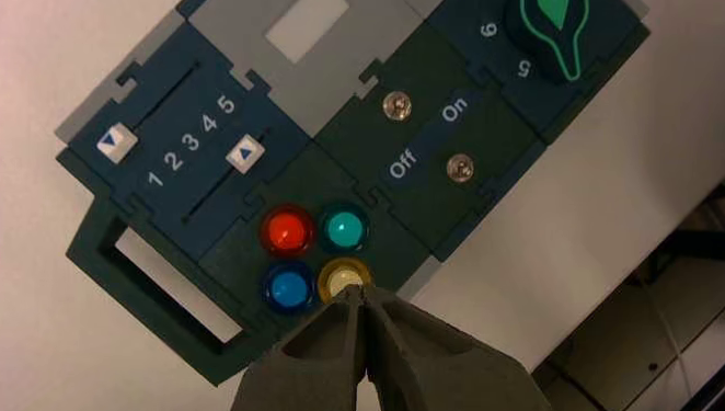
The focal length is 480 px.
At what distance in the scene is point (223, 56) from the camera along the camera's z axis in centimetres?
27.4

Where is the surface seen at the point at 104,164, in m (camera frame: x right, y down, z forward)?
(-0.148, -0.023, 0.263)

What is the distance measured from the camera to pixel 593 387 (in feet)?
1.704

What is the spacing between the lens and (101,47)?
343 mm

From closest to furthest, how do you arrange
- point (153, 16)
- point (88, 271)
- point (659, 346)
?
point (88, 271) → point (153, 16) → point (659, 346)

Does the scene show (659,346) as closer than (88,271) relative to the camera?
No

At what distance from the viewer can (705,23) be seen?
0.418m

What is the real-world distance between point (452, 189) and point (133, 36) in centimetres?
26.0

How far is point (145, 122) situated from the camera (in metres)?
0.267

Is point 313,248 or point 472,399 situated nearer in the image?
point 472,399

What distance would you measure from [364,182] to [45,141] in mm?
244

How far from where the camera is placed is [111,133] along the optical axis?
250 millimetres

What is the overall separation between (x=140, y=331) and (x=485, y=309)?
27.2cm

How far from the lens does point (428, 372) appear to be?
83mm

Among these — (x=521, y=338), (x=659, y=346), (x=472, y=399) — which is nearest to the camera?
(x=472, y=399)

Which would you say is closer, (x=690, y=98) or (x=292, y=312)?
(x=292, y=312)

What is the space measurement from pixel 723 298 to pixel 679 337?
2.41 inches

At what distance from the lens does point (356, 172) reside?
0.287 m

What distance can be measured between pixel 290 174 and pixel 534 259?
8.86 inches

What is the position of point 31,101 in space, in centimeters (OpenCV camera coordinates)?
(-24.6, -7.8, 33.6)

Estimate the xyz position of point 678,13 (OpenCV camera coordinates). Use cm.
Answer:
(26.1, -15.9, 41.4)

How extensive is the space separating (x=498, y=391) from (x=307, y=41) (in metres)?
0.248

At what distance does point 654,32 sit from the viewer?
0.410 m
